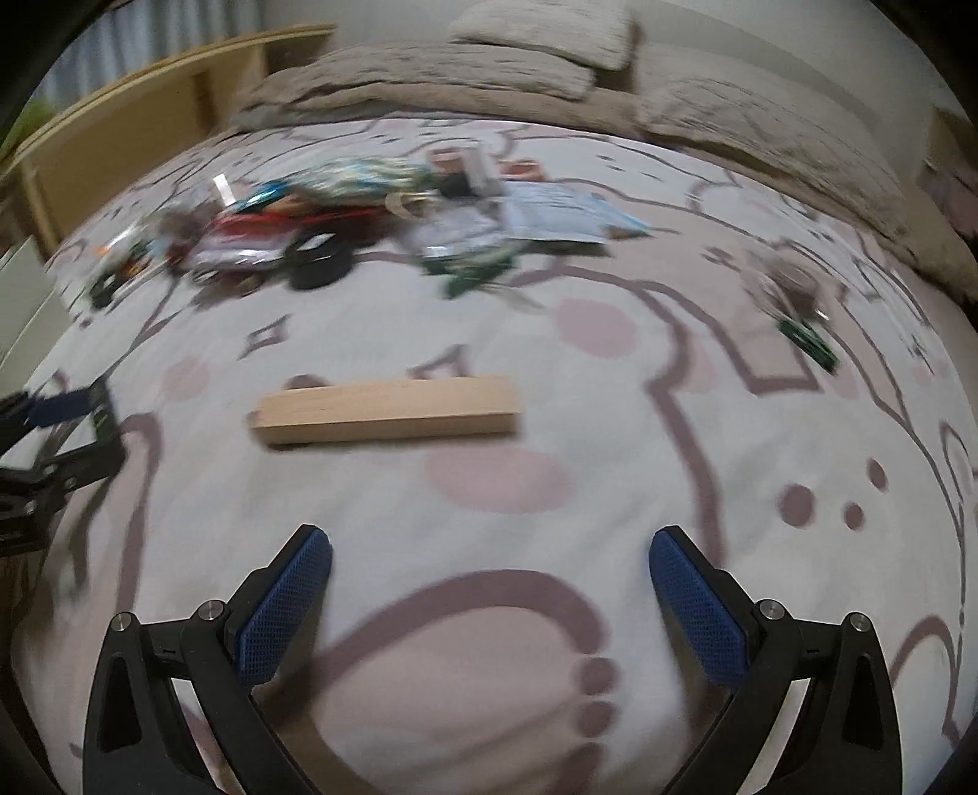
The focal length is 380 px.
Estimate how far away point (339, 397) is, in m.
0.129
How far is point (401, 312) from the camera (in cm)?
17.8
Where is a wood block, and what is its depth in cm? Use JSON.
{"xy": [389, 408], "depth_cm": 12.7}
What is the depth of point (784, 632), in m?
0.052
